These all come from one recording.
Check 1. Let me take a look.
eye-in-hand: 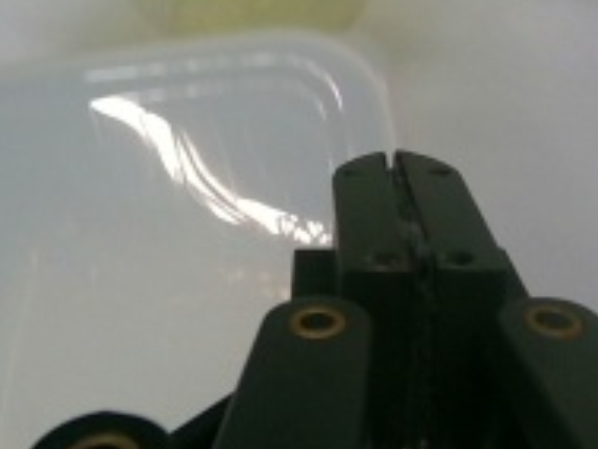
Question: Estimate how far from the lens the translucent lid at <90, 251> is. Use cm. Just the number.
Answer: 21.4

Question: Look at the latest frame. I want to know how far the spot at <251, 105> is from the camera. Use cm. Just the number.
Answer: 21.0

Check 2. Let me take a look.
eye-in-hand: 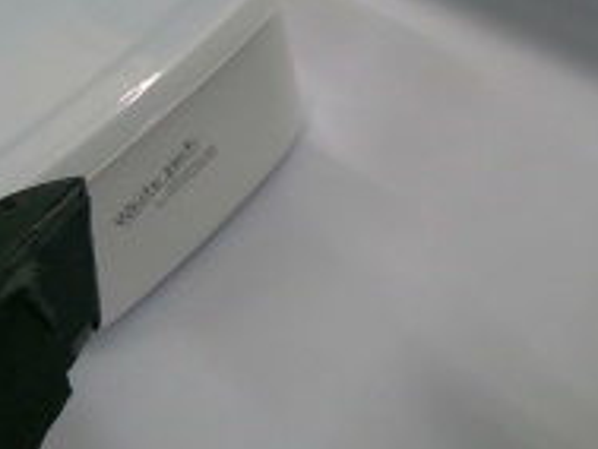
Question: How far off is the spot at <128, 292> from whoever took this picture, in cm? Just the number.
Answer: 17.9

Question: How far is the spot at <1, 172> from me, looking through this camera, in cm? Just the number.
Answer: 13.7

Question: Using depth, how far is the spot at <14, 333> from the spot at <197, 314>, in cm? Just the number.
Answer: 11.0

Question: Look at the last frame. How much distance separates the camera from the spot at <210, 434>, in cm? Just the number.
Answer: 16.6

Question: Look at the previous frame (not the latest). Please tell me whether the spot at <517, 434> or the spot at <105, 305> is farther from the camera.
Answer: spot at <105, 305>

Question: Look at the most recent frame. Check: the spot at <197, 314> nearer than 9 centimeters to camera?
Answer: No.

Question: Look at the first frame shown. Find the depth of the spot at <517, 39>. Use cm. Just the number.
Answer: 22.4

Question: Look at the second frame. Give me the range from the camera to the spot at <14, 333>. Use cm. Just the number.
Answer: 7.2

